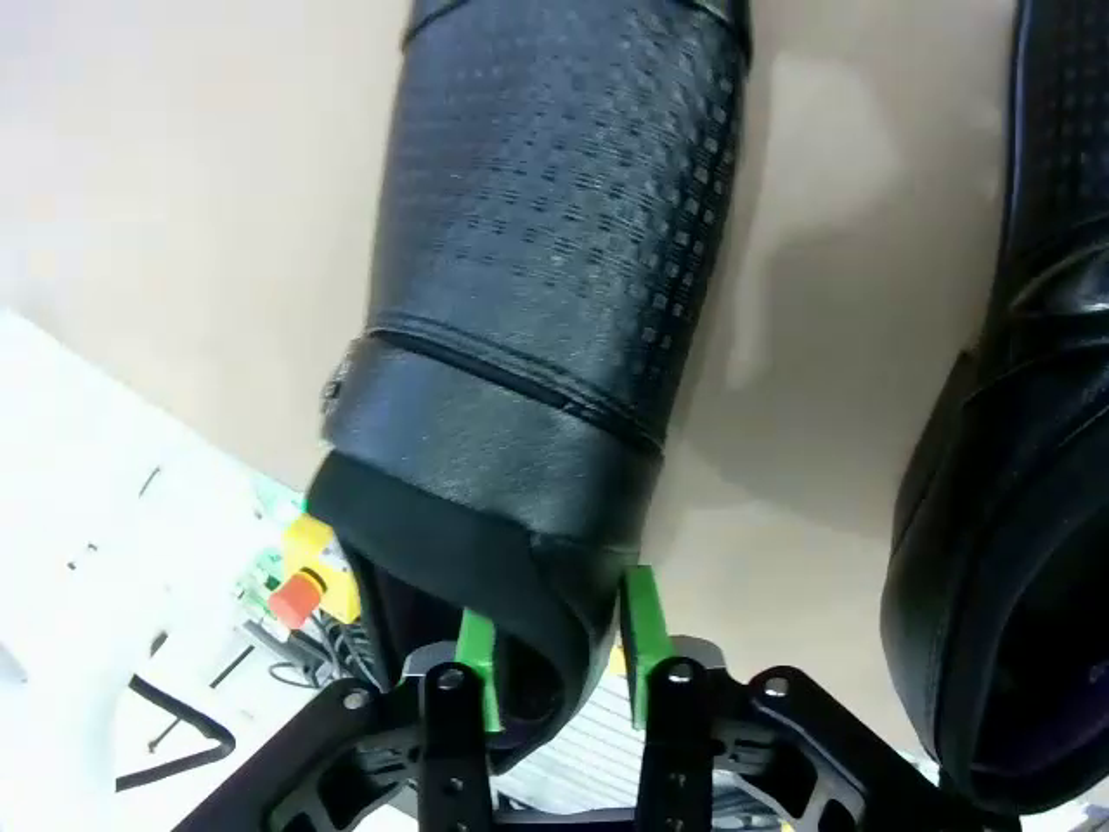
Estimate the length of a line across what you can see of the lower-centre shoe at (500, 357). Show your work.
Physical span: about 6.2 cm
Edge pixels: (367, 328), (675, 395)
Span in pixels = sqrt((675 - 367)^2 + (395 - 328)^2) = 315 px
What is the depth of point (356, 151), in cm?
18.0
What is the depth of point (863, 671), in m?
0.215
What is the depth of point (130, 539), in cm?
46.7
